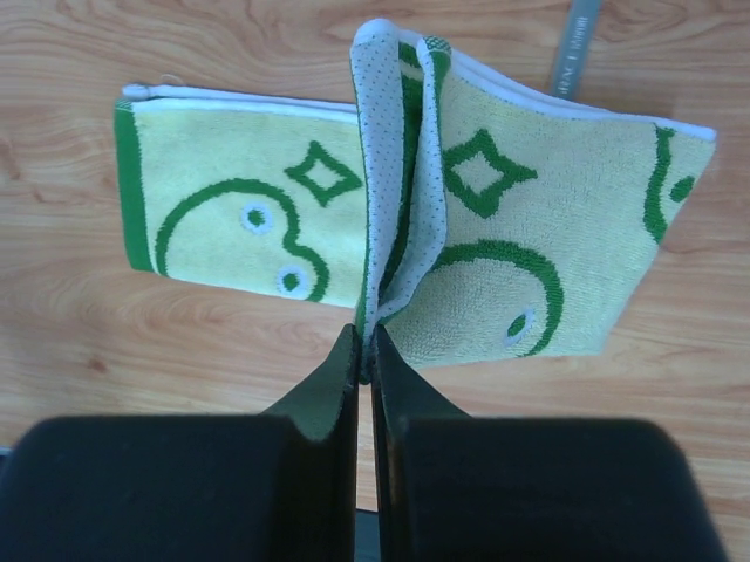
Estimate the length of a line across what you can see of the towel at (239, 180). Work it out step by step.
Actual size: about 12.2 cm
Edge pixels: (228, 286), (249, 95)
Apparent size = sqrt((249 - 228)^2 + (286 - 95)^2) = 192 px
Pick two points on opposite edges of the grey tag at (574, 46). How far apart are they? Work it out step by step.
Actual size: about 1.4 cm
Edge pixels: (560, 43), (587, 50)
Apparent size = sqrt((587 - 560)^2 + (50 - 43)^2) = 28 px
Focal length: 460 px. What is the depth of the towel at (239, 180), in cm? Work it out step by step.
Distance from the camera = focal length * actual size / apparent size = 460 * 12.2 / 192 = 29.2 cm
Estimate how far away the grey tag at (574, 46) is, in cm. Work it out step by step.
Distance from the camera = focal length * actual size / apparent size = 460 * 1.4 / 28 = 23.0 cm
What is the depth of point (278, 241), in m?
0.285
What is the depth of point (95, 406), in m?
0.393
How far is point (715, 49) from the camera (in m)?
0.208
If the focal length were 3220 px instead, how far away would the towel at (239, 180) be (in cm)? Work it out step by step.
Distance from the camera = focal length * actual size / apparent size = 3220 * 12.2 / 192 = 204.6 cm
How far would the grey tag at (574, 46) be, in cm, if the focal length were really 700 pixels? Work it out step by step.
Distance from the camera = focal length * actual size / apparent size = 700 * 1.4 / 28 = 35.0 cm
